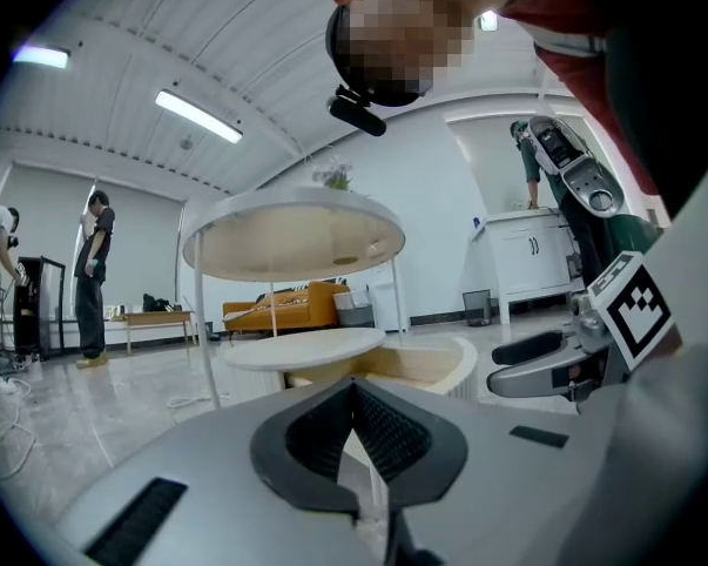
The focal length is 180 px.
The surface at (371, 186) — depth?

approx. 82.4 in

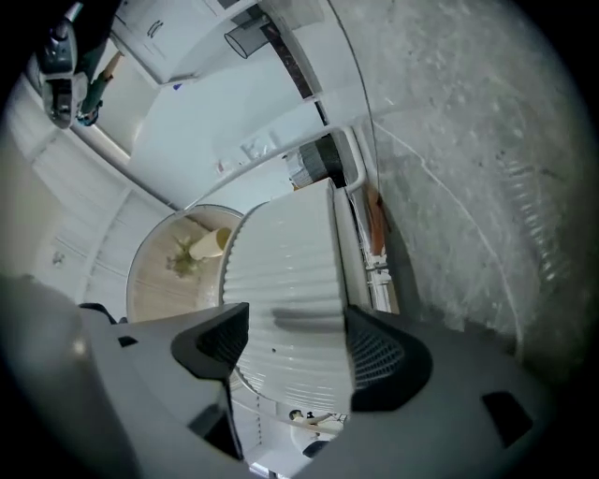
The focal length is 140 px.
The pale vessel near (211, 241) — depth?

approx. 17.6 in

